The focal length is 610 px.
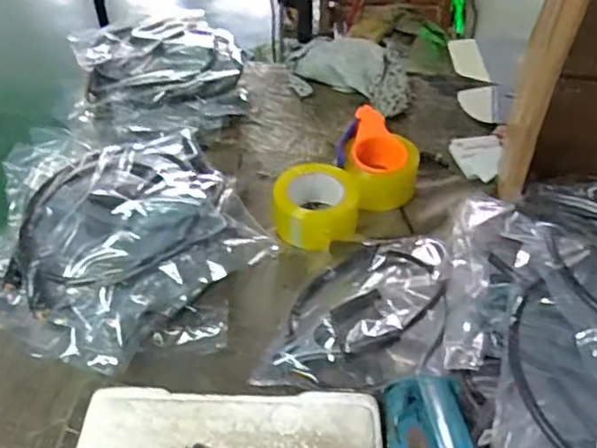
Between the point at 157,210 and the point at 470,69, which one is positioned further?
the point at 470,69

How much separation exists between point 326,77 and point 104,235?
0.598 meters

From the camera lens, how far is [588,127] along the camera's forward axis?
2.925ft

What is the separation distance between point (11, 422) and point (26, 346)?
99mm

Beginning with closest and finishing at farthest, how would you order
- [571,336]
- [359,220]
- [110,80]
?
[571,336] → [359,220] → [110,80]

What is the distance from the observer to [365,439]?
577 mm

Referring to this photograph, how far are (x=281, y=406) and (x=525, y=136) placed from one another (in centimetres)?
41.6

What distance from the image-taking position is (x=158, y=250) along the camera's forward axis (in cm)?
68.2

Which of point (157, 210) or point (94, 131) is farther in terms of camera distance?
point (94, 131)

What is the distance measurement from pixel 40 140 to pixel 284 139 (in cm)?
39.8

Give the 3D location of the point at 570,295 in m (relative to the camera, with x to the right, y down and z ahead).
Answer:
(0.240, 0.064, 0.554)

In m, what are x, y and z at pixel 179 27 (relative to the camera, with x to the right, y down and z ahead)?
(-0.213, -0.351, 1.076)

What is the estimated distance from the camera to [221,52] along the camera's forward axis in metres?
1.035

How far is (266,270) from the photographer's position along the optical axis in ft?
2.681

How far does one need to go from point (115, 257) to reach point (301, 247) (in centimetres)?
25.8

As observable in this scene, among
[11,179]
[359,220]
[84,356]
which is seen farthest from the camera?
[359,220]

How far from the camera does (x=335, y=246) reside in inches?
32.47

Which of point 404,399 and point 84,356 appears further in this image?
point 84,356

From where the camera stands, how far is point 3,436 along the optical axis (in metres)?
0.648

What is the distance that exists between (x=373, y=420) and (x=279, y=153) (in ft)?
1.726

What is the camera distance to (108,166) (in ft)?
2.551

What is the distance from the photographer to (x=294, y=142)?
1.034 m

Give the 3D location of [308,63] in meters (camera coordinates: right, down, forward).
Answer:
(0.018, -0.302, 1.143)
